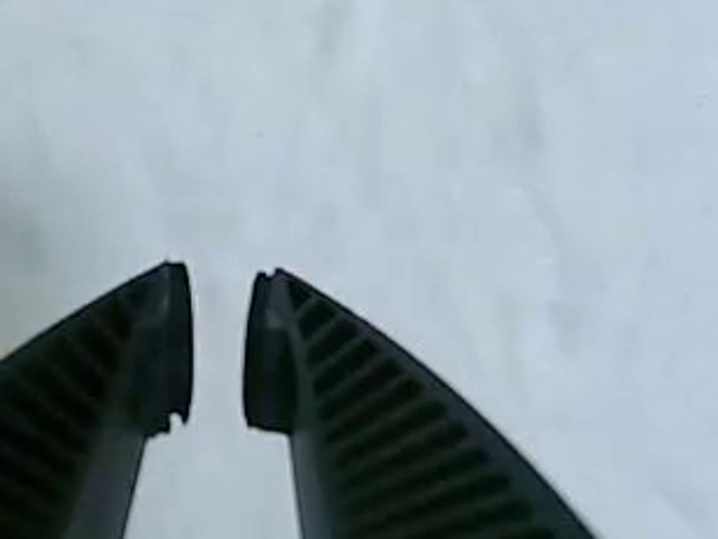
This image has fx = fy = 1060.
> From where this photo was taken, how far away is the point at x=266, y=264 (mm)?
Depth: 190 millimeters.
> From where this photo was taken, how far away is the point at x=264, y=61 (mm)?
Depth: 189 millimeters.
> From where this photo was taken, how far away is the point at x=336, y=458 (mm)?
Depth: 105 millimeters.
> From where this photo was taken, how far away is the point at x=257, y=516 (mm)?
Depth: 190 millimeters.
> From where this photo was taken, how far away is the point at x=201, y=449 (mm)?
Depth: 189 millimeters.
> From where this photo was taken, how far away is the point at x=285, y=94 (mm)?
Depth: 190 millimeters.
